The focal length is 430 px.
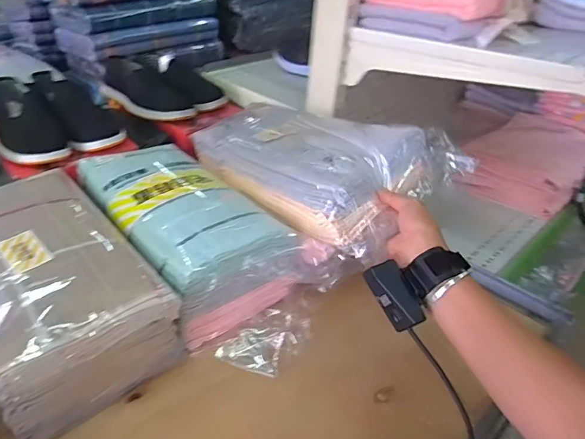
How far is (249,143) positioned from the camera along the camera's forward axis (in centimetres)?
65.4

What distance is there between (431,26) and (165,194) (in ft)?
1.42

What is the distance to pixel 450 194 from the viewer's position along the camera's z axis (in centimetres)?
77.0

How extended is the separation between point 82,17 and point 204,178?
2.32 m

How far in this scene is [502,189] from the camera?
920mm

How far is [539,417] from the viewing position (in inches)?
14.97

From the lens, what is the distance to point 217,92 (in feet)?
3.02

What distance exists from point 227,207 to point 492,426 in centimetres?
38.5

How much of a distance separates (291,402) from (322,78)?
0.52 meters

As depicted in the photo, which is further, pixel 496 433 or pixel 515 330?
pixel 496 433

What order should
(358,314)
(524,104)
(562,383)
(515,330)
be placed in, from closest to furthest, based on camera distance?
(562,383), (515,330), (358,314), (524,104)

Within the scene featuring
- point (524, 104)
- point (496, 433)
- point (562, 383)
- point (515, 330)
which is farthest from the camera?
point (524, 104)

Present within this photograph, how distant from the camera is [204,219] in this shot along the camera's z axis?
53.4cm

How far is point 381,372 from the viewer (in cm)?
51.1

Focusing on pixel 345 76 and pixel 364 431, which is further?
pixel 345 76

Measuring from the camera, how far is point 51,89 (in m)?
0.75

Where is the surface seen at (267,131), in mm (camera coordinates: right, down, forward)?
(-41, -132, 656)

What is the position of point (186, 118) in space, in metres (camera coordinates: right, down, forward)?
(-0.214, -0.201, 0.849)

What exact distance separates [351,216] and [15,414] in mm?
391

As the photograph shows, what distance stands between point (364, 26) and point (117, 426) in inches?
25.85

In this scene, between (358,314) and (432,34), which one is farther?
(432,34)

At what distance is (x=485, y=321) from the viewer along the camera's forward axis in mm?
421

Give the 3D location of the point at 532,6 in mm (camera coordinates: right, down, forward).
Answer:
(385, -345, 750)
